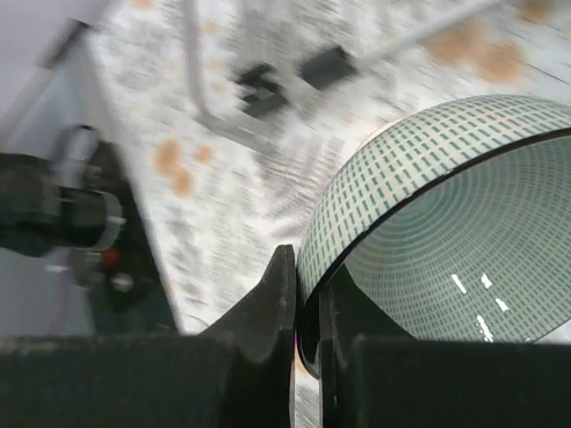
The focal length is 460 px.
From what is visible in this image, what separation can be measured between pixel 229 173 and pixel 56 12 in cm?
39.7

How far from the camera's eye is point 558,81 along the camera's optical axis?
26.3cm

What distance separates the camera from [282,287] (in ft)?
0.344

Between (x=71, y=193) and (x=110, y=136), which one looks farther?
(x=110, y=136)

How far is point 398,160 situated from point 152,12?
523 millimetres

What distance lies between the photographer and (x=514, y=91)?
10.95 inches

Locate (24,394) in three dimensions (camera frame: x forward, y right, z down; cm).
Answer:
(3.4, -1.8, 1.3)

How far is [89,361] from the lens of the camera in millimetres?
35

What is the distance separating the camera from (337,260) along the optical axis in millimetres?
99

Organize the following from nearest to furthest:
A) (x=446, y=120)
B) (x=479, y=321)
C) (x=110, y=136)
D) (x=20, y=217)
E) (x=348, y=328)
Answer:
1. (x=348, y=328)
2. (x=446, y=120)
3. (x=479, y=321)
4. (x=20, y=217)
5. (x=110, y=136)

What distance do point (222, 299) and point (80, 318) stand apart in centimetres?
22.6

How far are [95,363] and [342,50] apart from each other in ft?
0.858

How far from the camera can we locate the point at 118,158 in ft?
1.751

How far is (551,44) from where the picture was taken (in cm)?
26.7

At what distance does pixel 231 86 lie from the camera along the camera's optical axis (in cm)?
43.7

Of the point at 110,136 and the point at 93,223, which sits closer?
the point at 93,223

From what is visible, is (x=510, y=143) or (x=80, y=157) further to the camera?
(x=80, y=157)

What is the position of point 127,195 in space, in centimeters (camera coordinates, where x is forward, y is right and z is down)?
(51.0, -17.3, -2.1)

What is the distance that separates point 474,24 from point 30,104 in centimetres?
64.7

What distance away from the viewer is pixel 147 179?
19.51 inches

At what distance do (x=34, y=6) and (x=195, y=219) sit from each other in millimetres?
398

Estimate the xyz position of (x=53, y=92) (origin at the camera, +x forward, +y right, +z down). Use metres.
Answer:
(0.658, -0.328, -0.173)

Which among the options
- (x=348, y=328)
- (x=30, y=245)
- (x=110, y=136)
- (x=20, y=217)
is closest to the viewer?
(x=348, y=328)
